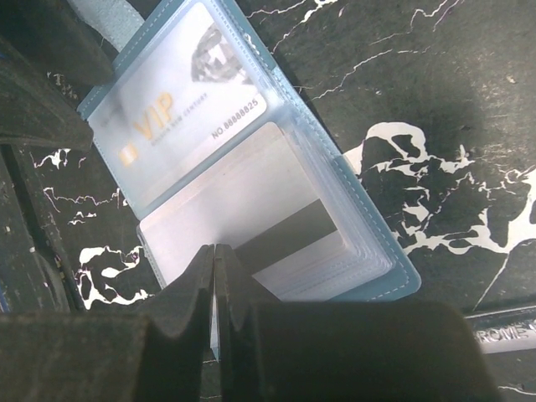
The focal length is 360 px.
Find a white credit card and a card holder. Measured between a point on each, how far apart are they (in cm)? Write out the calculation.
White credit card: at (182, 100), depth: about 15.9 cm
Card holder: at (229, 167), depth: about 14.8 cm
Difference across the image: about 3.6 cm
Depth difference = 15.9 - 14.8 = 1.1 cm
Distance = sqrt(difference across the image^2 + depth difference^2) = sqrt(3.6^2 + 1.1^2) = 3.8 cm
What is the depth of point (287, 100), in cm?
14.0
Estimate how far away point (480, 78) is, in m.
0.12
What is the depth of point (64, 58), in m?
0.17
